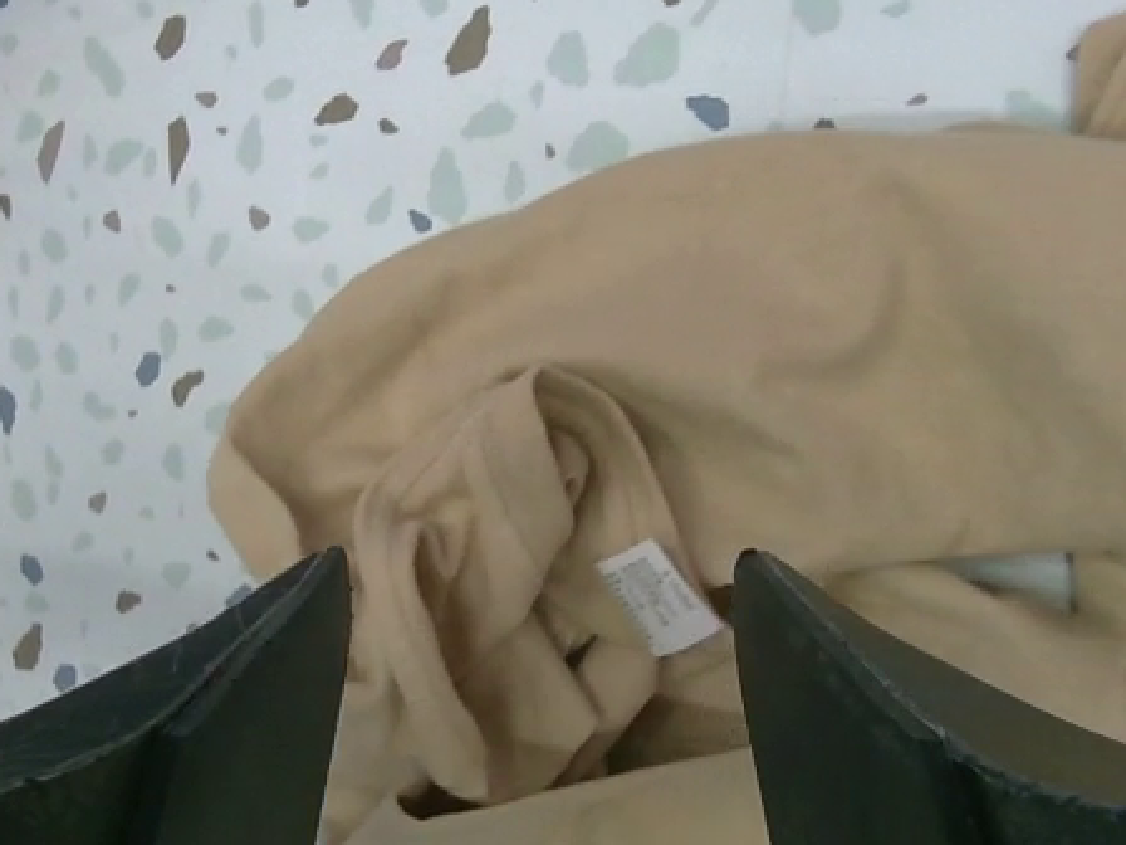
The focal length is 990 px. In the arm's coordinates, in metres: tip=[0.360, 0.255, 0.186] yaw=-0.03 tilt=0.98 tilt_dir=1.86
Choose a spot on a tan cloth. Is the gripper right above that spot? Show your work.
Tan cloth: at (865, 355)
Going straight down, the gripper lands at: (744, 539)
Offset right in the image ≈ 0.032 m
Offset up in the image ≈ 0.047 m
Image right, in the arm's axes = (cos(yaw), sin(yaw)) = (cos(-0.03), sin(-0.03)) = (1.000, -0.030)
Image up, in the arm's axes = (-sin(yaw), cos(yaw)) = (0.030, 1.000)
Move = offset right · image right + offset up · image up = 0.032 · (1.000, -0.030) + 0.047 · (0.030, 1.000) = (0.033, 0.046) m
New position = tip + move = (0.360, 0.255) + (0.033, 0.046) = (0.393, 0.301) m
Length of the move = √(0.033² + 0.046²) = 0.057 m
Lined up (within 0.02 m)? 0.057 ≥ 0.02, so no
